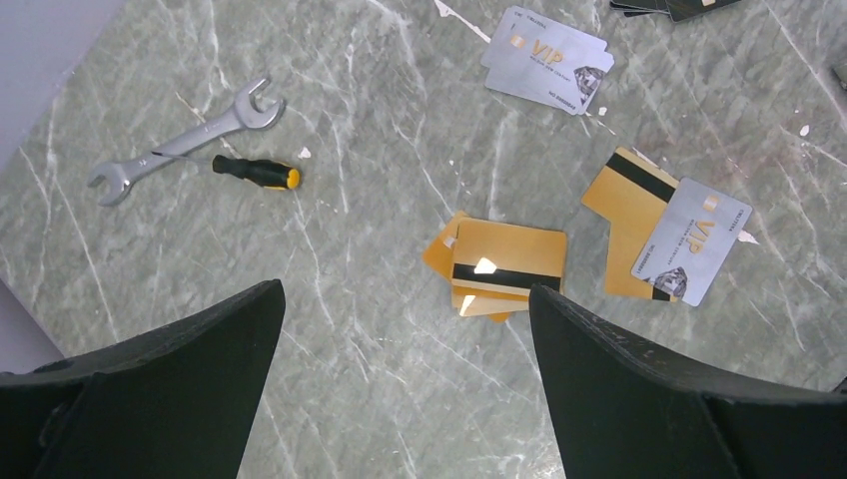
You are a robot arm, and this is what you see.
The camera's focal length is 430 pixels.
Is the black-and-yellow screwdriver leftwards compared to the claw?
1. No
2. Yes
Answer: 2
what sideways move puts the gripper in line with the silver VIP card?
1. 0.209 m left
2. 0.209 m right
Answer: 2
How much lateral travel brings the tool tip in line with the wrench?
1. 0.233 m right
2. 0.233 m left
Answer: 2
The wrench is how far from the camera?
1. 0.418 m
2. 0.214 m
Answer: 1
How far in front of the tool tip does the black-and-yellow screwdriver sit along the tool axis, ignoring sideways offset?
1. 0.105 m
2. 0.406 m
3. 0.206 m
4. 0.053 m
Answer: 3
